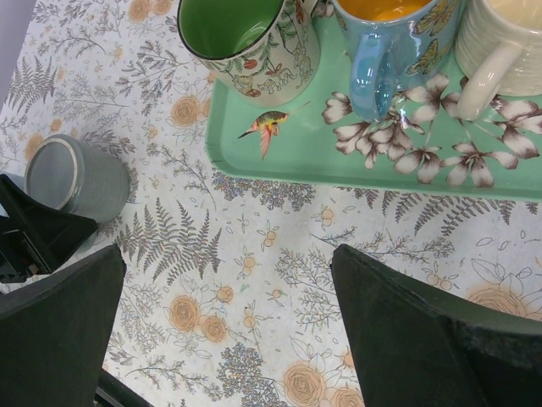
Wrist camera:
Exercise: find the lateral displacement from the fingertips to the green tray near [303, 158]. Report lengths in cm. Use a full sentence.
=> The left/right displacement of the green tray relative to the tool tip is 7.6 centimeters right.
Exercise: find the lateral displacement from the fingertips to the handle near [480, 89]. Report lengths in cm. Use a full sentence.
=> The left/right displacement of the handle near [480, 89] relative to the tool tip is 17.2 centimeters right.
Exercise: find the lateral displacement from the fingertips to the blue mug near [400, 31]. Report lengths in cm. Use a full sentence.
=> The left/right displacement of the blue mug near [400, 31] relative to the tool tip is 11.5 centimeters right.
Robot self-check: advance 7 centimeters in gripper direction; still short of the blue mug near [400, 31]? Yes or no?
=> Yes.
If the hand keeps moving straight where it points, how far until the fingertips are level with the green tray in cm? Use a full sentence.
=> The axial distance from the jaws to the green tray is 19.2 centimeters.
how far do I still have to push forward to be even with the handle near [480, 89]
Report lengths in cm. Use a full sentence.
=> Along where the gripper points, the separation between its tips and the handle near [480, 89] is 13.9 centimeters.
